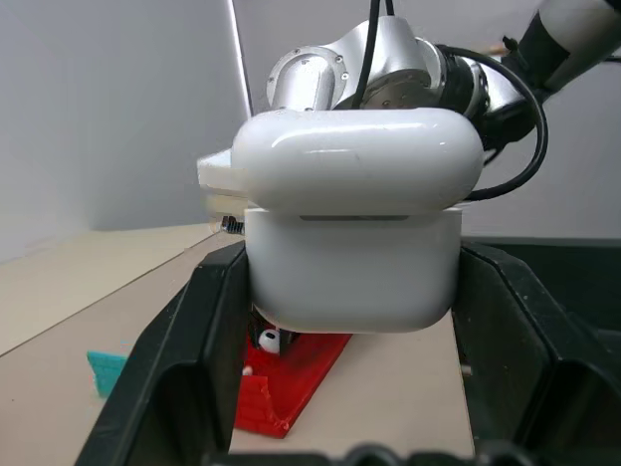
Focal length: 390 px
Say the depth of the spot at pixel (386,280).
Options: 0.822 m | 0.085 m | 0.387 m | 0.182 m
0.085 m
Find the depth of the spot at pixel (504,99).
Options: 1.387 m | 0.637 m | 0.293 m
0.293 m
Does the spot at pixel (306,126) sit beyond the 0.1 m mark from the camera?
Options: Yes | No
No
Does the gap between the lens and the spot at pixel (305,276) exceed 0.2 m?
Options: Yes | No
No
For this image, determine the depth of the spot at pixel (407,233).
Options: 0.084 m | 0.180 m
0.084 m
Tell me the distance from the viewpoint to the spot at pixel (490,315).
Options: 0.338 m | 0.204 m | 0.074 m | 0.123 m
0.074 m
